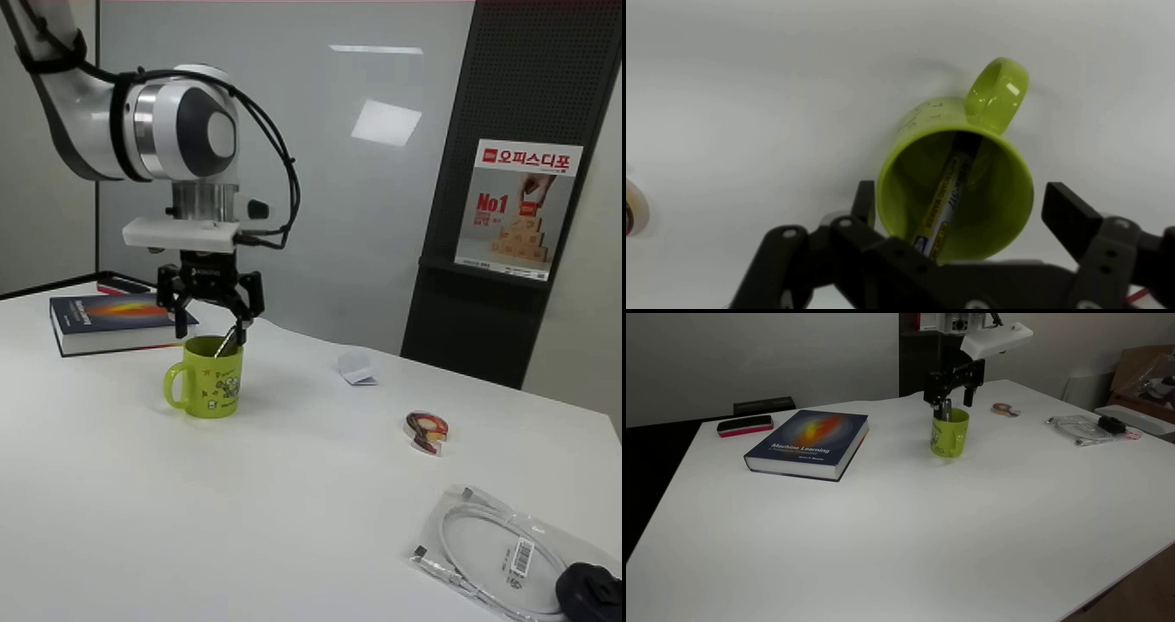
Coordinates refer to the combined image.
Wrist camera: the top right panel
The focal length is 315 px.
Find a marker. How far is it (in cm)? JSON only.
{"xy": [949, 193], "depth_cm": 20.0}
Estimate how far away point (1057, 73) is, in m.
0.236
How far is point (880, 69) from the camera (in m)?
0.247
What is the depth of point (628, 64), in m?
0.263
